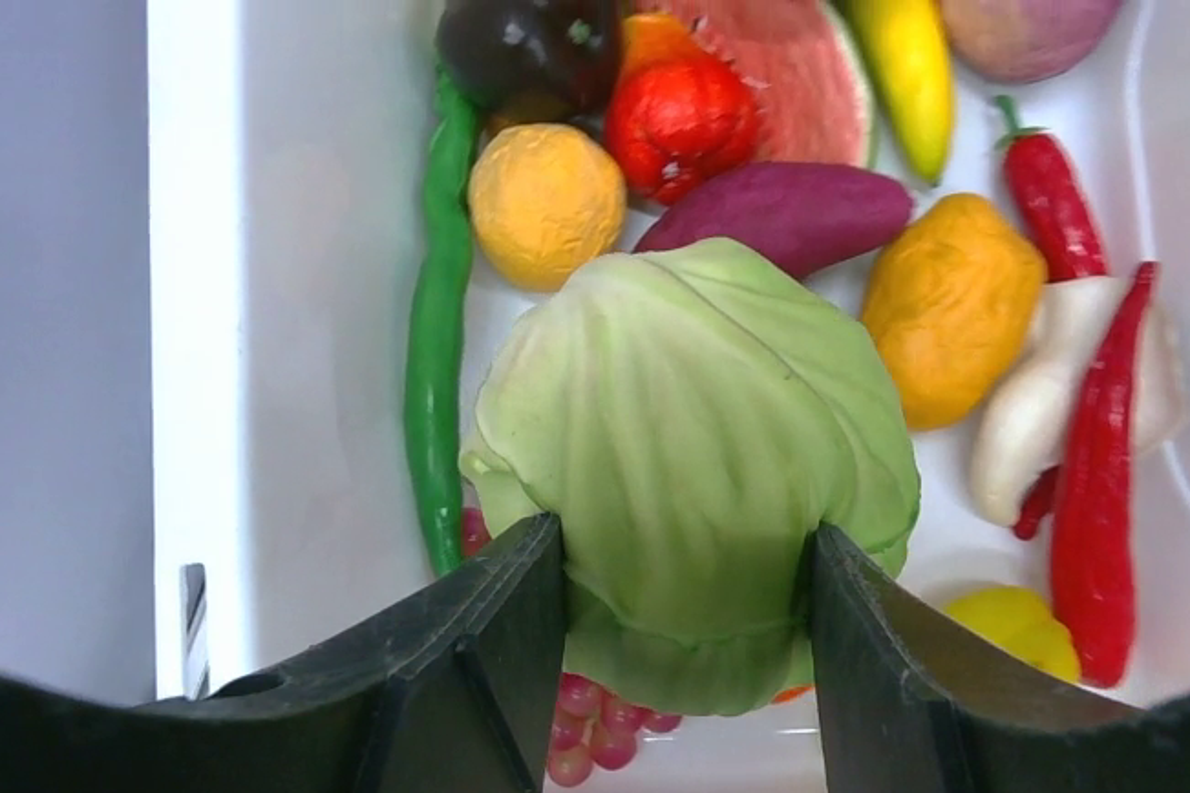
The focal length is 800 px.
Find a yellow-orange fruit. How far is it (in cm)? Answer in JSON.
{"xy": [951, 307], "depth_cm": 27.3}
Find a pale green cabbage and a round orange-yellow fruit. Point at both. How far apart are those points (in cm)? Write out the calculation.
Pale green cabbage: pixel (695, 439), depth ≈ 13.7 cm
Round orange-yellow fruit: pixel (545, 201), depth ≈ 27.8 cm
Gap in the image plane ≈ 10.2 cm
Depth gap = 27.8 − 13.7 = 14.1 cm
Distance = √(gap in the image plane² + depth gap²) = √(10.2² + 14.1²) = 17.4 cm
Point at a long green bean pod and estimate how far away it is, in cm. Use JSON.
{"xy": [435, 348], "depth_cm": 27.6}
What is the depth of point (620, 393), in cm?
13.7
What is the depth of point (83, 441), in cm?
30.3
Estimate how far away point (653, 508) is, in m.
0.14
